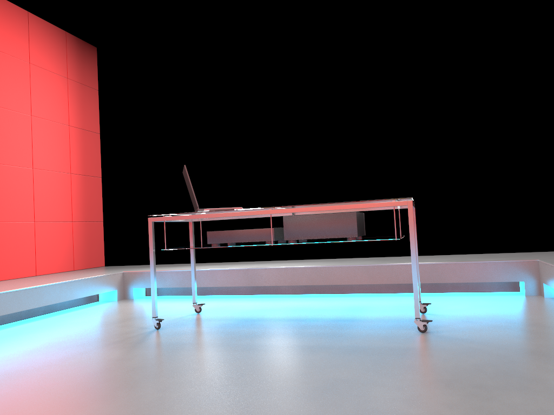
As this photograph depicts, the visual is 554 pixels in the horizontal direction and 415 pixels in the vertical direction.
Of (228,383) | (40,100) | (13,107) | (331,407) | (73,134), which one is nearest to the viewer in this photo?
(331,407)

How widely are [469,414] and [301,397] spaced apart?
0.52 meters

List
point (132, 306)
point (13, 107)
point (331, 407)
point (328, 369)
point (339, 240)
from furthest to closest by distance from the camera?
1. point (13, 107)
2. point (132, 306)
3. point (339, 240)
4. point (328, 369)
5. point (331, 407)

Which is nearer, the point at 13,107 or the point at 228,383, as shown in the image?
the point at 228,383

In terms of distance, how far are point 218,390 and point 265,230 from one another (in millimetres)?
1263

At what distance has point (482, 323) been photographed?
8.45 feet

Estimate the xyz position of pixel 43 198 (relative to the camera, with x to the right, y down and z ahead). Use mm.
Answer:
(-2227, -85, 4567)

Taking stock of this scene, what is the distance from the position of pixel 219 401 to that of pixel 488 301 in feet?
7.60

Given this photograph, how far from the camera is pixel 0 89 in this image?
165 inches

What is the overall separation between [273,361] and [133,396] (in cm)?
61

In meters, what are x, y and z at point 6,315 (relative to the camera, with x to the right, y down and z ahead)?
(-1.91, 0.77, 3.39)

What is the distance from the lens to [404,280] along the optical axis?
3.64 meters

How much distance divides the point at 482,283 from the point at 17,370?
313 centimetres

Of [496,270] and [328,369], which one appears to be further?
[496,270]

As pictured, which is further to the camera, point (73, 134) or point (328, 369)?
point (73, 134)

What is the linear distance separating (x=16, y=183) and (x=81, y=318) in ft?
5.24

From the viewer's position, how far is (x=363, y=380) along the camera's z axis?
68.3 inches

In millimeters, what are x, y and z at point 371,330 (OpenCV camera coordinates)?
(502, 654, 2550)

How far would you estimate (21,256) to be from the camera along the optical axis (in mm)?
4287

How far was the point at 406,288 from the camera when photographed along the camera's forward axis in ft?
12.6

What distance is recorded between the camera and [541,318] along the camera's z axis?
8.59 feet

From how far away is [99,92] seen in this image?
17.9 ft

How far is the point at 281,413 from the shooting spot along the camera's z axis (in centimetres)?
147
